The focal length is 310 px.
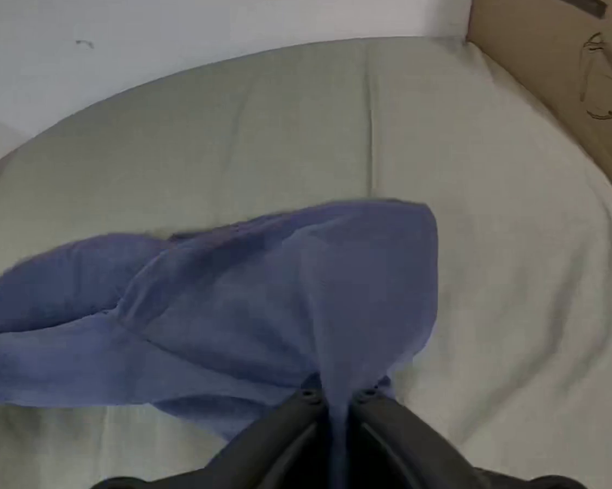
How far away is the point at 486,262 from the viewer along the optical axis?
0.797 feet

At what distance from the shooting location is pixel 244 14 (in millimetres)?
545

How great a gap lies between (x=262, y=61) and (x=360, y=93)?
0.26 m

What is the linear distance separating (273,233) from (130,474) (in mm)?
234

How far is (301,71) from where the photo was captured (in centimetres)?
50.0

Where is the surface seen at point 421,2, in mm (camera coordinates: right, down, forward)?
(249, -559, 533)

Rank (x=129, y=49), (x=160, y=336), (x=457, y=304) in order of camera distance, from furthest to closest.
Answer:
1. (x=129, y=49)
2. (x=457, y=304)
3. (x=160, y=336)

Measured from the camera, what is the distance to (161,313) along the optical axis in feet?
0.70

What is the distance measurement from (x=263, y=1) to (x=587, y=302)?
0.75 metres

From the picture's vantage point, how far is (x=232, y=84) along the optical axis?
50.9 cm

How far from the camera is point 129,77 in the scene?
0.61 meters

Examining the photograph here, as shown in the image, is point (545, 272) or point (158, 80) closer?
point (545, 272)

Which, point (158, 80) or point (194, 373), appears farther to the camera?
point (158, 80)

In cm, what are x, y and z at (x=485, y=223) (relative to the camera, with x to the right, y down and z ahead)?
(17.4, -2.1, 26.6)

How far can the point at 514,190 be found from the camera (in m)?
0.28

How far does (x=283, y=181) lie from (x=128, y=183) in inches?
9.08

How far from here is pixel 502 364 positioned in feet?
0.63

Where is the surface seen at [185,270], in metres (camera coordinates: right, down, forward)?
(-0.092, 0.019, 0.224)

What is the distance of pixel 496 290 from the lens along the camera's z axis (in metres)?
0.23

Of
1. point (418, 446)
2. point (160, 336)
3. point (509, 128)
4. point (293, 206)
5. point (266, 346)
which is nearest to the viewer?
point (418, 446)

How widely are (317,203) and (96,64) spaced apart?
2.332 ft

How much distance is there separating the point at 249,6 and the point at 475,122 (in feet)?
1.72

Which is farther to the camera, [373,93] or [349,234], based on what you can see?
[373,93]
